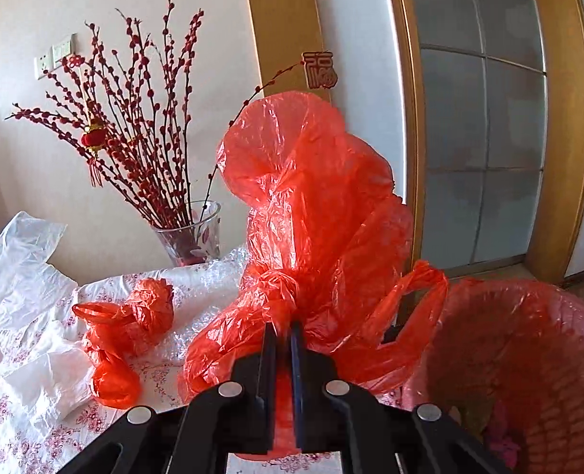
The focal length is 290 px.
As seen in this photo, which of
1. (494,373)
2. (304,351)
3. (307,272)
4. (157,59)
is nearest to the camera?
(304,351)

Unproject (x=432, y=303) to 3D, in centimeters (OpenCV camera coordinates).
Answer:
(6.3, 2.9, 11.8)

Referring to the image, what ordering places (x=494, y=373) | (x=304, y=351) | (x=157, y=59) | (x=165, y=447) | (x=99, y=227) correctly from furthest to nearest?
(x=99, y=227) > (x=157, y=59) > (x=494, y=373) > (x=304, y=351) > (x=165, y=447)

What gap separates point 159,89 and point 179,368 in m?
0.659

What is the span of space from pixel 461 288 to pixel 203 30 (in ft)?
2.483

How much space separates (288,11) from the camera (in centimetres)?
55.7

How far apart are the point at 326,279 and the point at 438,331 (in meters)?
0.171

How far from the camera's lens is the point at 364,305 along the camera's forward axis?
130 mm

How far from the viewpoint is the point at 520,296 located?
0.859 ft

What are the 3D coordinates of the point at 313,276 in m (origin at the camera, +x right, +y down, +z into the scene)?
(0.009, 0.017, 0.130)

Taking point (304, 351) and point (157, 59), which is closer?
point (304, 351)

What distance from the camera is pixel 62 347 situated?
26.8 cm

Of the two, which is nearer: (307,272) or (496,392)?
(307,272)

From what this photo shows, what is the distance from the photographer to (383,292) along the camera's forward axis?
0.136 metres

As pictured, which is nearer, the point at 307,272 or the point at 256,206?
the point at 307,272

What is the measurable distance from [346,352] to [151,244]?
84.4cm

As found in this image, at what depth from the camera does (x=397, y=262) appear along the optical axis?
146 mm

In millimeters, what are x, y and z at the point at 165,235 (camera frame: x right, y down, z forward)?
(-224, -5, 489)

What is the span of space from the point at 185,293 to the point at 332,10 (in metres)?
0.717

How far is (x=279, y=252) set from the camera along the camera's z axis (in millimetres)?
140

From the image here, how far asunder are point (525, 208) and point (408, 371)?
1590 millimetres

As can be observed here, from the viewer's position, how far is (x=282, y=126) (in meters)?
0.154

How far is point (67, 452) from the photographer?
0.148 meters
